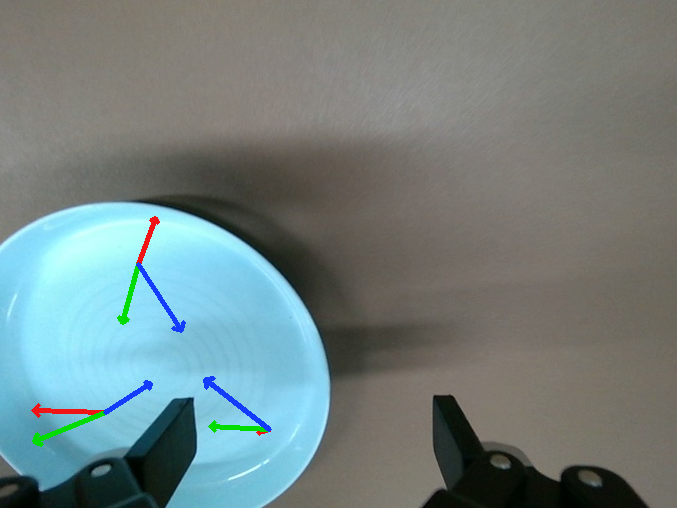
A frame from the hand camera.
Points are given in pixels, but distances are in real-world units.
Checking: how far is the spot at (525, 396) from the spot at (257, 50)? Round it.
I get 22 centimetres.
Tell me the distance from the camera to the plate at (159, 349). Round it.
About 22 centimetres from the camera.
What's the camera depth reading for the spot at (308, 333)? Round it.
Roughly 21 centimetres from the viewpoint.
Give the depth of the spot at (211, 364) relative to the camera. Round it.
I'd say 22 centimetres.
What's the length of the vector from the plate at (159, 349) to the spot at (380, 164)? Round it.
Looks like 15 centimetres.
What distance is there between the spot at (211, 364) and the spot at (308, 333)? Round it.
It's about 6 centimetres.
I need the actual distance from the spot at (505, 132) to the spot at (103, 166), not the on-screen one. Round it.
Somewhere around 19 centimetres.
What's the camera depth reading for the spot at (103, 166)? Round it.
Looks like 19 centimetres.
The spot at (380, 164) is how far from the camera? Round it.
That's 19 centimetres.
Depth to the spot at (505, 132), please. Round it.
About 19 centimetres from the camera.
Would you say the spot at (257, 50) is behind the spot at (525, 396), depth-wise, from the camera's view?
Nope
